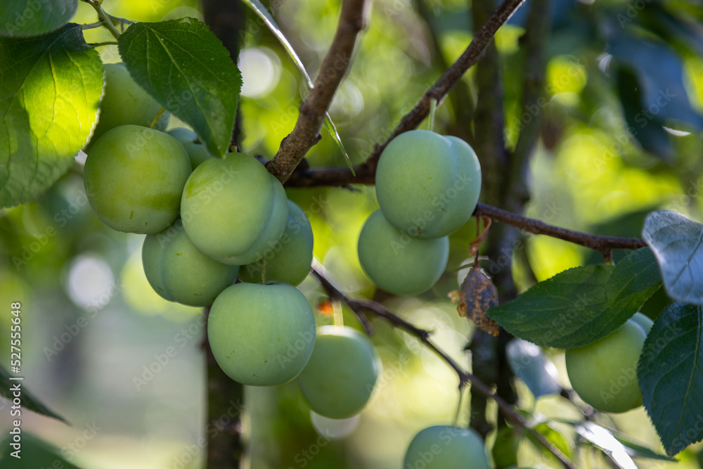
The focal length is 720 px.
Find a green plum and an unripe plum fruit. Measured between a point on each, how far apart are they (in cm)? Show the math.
Green plum: at (234, 209), depth: about 25.2 cm
Unripe plum fruit: at (261, 332), depth: about 26.3 cm
Gap across the image: about 4.5 cm
Depth gap = 26.3 - 25.2 = 1.1 cm
Distance = sqrt(gap across the image^2 + depth gap^2) = sqrt(4.5^2 + 1.1^2) = 4.6 cm
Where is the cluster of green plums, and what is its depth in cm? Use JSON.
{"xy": [221, 249], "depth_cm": 25.6}
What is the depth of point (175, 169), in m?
0.265
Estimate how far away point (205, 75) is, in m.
0.247
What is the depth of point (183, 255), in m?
0.272
